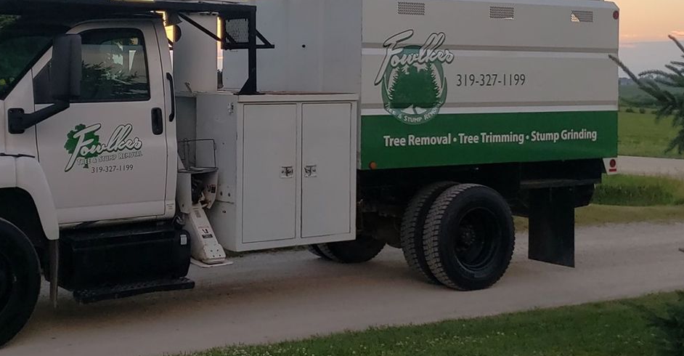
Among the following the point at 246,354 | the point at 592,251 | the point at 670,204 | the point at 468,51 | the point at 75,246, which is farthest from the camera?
the point at 670,204

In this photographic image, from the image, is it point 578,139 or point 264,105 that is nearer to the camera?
point 264,105

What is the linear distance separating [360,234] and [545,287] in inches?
79.2

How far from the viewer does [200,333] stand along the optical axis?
812 centimetres

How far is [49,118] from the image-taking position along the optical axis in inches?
303

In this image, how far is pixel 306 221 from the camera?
30.2 feet

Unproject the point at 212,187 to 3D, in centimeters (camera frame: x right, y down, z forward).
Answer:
(-115, 8, 890)

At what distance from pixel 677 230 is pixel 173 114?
9.02 m

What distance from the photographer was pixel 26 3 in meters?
7.61

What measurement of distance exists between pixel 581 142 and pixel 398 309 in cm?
320

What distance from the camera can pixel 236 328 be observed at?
27.5 ft

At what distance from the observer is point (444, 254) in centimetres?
995

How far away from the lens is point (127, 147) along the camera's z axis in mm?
8200

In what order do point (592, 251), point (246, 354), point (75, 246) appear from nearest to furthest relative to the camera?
1. point (246, 354)
2. point (75, 246)
3. point (592, 251)

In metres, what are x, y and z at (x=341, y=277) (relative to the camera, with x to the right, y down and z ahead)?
(-0.02, 1.06, 10.95)

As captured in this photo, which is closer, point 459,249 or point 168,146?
point 168,146

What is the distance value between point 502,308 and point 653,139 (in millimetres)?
33997

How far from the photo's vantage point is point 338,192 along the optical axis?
939cm

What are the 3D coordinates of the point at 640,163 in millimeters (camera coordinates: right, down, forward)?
(8254, -435, 29037)

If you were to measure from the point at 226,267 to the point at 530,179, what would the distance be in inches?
135

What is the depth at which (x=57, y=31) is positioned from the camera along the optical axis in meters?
8.12

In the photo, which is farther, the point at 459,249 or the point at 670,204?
the point at 670,204

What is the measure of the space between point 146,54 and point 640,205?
12.4 m
